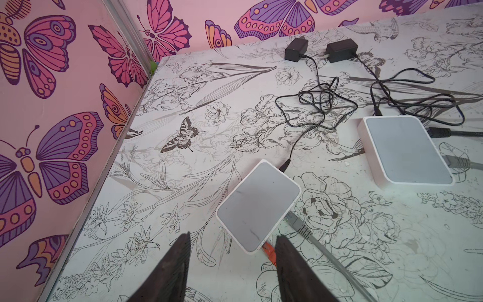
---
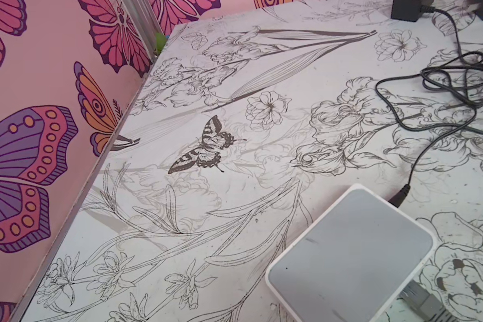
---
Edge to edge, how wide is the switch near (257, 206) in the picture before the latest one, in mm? 69 millimeters or so.
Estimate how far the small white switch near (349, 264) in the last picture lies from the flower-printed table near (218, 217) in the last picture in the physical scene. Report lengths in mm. Approximately 124 millimeters.
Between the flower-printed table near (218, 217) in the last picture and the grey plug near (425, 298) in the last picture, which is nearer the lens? The grey plug, by the look of it.
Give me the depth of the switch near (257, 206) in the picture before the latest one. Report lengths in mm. Around 217 millimeters.
